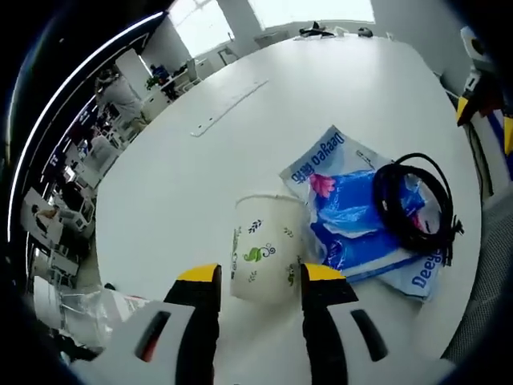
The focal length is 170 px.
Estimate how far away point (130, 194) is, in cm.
34.9
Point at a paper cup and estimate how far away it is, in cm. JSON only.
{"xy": [268, 252], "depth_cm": 11.1}
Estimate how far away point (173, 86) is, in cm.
238.8
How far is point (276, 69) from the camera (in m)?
0.498
